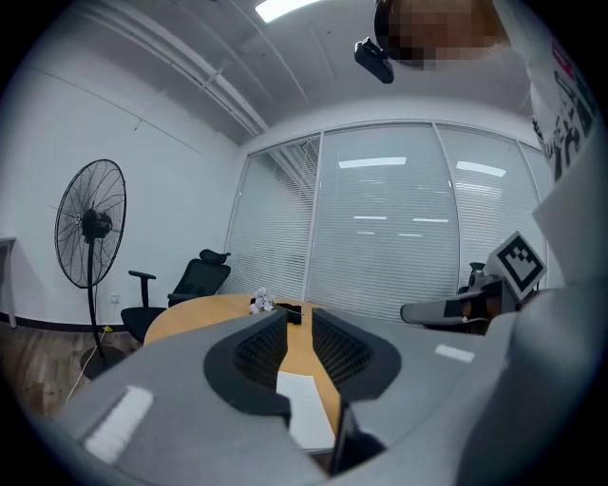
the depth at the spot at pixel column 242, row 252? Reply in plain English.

It's 4.9 feet away.

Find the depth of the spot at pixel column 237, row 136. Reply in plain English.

I'd say 6.2 feet.

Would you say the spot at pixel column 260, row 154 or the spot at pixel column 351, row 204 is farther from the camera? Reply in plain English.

Probably the spot at pixel column 260, row 154.

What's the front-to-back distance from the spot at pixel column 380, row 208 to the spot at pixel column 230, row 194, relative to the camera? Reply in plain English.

My estimate is 2.7 feet.

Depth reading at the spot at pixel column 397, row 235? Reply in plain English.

Roughly 2.9 feet from the viewpoint.

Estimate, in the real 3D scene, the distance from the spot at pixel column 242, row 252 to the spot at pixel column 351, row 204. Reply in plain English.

Best guess: 3.9 feet.

